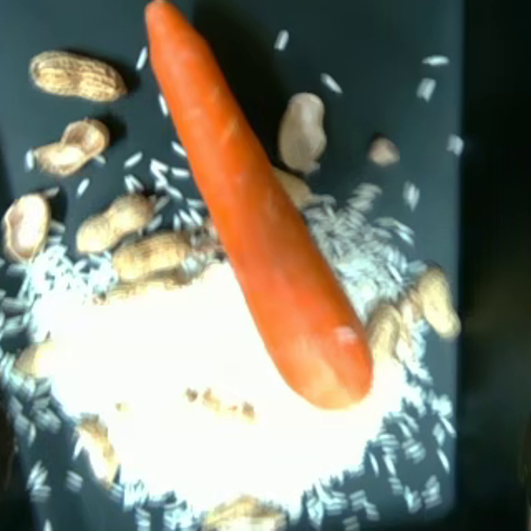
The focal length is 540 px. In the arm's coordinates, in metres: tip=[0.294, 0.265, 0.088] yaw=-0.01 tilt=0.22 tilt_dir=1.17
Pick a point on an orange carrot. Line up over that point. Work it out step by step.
Orange carrot: at (302, 309)
Where the gripper would land: (247, 292)
Offset right in the picture: about 0.016 m
Offset up in the picture: about -0.004 m
Picture right, in the arm's axes = (cos(yaw), sin(yaw)) = (cos(-0.01), sin(-0.01)) = (1.000, -0.010)
Picture up, in the arm's axes = (-sin(yaw), cos(yaw)) = (0.010, 1.000)
Move = offset right * picture right + offset up * picture up = 0.016 * (1.000, -0.010) + (-0.004) * (0.010, 1.000) = (0.016, -0.004) m
New position = tip + move = (0.294, 0.265) + (0.016, -0.004) = (0.310, 0.261) m
Distance to move = sqrt(0.016^2 + (-0.004)^2) = 0.016 m
Lined up already (within 0.02 m)? 0.016 < 0.02, so yes
